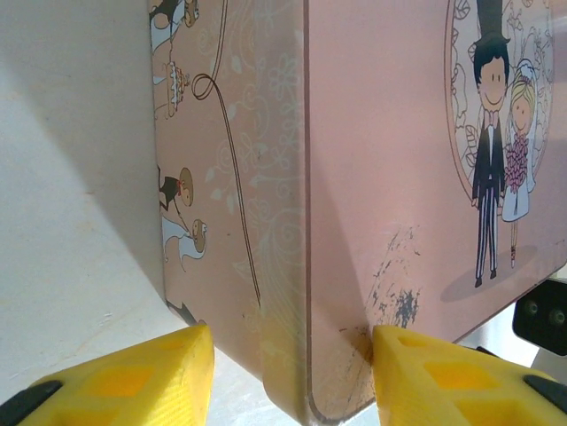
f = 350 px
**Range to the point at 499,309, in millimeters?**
148

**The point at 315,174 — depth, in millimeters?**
78

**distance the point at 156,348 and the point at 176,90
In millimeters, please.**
82

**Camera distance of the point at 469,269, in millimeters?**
129

